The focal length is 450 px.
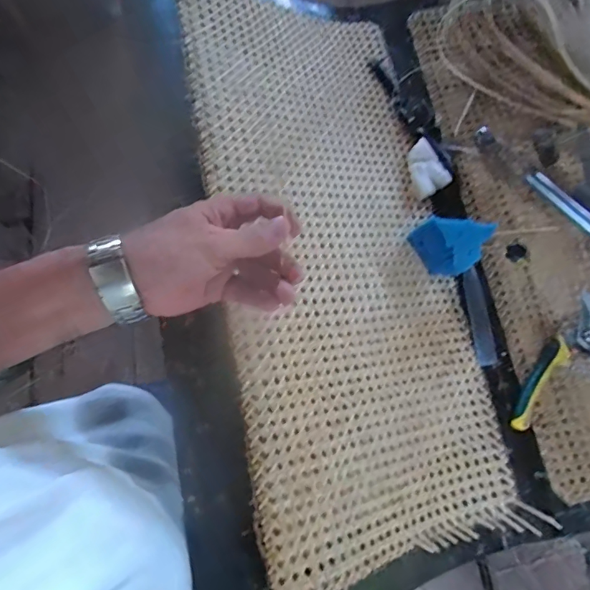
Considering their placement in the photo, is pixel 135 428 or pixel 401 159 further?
pixel 401 159

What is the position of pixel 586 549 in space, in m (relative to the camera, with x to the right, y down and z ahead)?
(0.727, 0.635, 1.117)

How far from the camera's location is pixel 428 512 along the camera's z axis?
18.71 inches

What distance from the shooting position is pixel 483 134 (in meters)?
0.597

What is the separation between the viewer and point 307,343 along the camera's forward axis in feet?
1.496

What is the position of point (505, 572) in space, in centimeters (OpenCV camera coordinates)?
(53.6, 70.7, 114.1)

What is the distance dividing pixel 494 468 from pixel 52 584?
44.8 cm

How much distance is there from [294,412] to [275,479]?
2.43 inches

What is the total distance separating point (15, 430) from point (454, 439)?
0.430m

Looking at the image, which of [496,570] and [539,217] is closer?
[539,217]

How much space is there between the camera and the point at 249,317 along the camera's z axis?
43.5 cm

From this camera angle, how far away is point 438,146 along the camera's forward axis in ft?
2.011

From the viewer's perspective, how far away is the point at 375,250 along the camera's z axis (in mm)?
535

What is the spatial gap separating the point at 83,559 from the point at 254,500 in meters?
0.152

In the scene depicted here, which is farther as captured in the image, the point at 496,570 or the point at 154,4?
the point at 496,570

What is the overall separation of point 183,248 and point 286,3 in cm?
49.0

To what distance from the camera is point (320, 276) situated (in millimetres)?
490

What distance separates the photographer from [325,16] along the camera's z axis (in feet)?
2.131

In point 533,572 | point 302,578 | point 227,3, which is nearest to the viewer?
point 302,578

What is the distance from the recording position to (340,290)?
1.626 feet

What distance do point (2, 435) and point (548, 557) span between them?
1.295 m

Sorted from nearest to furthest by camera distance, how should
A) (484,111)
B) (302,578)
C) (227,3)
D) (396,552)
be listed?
(302,578) → (396,552) → (227,3) → (484,111)

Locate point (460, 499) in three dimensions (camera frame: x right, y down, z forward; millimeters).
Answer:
(183, 226, 495)
